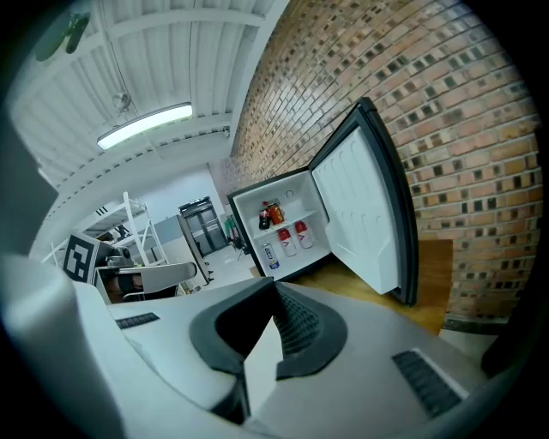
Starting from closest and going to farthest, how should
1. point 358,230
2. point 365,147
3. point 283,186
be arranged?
1. point 365,147
2. point 358,230
3. point 283,186

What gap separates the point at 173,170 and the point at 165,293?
108.21 inches

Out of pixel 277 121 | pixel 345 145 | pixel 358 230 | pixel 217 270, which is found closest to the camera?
pixel 345 145

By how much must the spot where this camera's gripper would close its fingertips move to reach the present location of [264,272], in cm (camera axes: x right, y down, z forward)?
(-2.6, 21.5, 45.3)

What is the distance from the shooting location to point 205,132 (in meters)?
2.092

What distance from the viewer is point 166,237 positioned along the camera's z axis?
249.2 cm

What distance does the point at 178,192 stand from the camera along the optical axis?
13.769ft

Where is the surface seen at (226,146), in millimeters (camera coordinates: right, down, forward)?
(-884, -1326, 2308)

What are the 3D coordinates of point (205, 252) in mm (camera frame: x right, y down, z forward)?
(-2684, 1576, 4789)

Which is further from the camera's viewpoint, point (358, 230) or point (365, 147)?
point (358, 230)

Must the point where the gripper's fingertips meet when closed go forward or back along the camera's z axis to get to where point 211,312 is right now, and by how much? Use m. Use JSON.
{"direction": "back", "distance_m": 0.056}

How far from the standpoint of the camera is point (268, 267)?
636 mm

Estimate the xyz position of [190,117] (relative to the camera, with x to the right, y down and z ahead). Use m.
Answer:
(-1.326, -1.552, 1.604)

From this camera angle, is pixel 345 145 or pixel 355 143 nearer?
pixel 355 143

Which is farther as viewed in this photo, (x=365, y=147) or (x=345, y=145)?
(x=345, y=145)

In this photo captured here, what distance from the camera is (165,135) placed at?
1.511m

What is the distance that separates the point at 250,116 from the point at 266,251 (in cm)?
156.5

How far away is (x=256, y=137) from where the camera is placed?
145.2 cm

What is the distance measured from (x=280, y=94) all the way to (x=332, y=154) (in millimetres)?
967

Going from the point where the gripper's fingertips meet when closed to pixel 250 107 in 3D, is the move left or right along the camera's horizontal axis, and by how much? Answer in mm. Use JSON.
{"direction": "left", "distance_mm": 253}

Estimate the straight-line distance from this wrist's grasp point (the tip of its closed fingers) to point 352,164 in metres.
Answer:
0.334

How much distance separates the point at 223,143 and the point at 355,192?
8.686ft

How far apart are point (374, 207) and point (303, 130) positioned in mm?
845

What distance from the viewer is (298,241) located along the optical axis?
76.7 centimetres

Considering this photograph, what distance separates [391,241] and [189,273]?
0.387 meters

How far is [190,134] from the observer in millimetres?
1945

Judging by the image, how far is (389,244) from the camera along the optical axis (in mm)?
235
